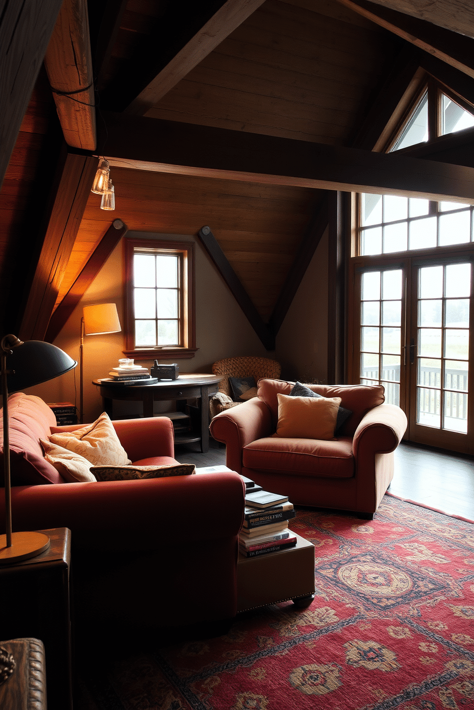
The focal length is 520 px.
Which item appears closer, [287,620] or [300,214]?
[287,620]

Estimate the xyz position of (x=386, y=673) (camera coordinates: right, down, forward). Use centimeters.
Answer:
(55, 117, 189)

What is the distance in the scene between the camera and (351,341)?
6.01 m

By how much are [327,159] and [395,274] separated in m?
2.33

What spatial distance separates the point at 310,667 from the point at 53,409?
374 cm

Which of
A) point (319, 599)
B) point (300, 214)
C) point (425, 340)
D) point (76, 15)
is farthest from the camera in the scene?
point (300, 214)

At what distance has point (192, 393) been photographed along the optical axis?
5.18 metres

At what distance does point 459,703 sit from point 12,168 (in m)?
3.43

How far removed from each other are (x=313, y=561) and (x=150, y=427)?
1438 mm

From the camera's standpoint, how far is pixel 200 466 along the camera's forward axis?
4.56 m

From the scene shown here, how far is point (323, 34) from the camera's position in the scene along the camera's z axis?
185 inches

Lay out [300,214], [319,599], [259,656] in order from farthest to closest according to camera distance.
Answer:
1. [300,214]
2. [319,599]
3. [259,656]

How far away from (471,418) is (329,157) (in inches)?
110

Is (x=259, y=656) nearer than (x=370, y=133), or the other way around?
(x=259, y=656)

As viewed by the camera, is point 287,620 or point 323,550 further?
point 323,550

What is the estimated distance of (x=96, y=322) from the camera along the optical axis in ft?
17.3

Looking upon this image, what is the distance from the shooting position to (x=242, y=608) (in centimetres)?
225

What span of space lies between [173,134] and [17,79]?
2.54 meters

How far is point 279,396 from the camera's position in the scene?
4066mm

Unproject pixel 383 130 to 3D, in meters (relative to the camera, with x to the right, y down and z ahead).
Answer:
(1.51, -2.32, 5.32)

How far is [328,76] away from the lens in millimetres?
5020

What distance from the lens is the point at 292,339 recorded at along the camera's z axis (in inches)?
265

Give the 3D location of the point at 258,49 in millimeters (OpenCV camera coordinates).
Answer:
(190, -2674, 4520)
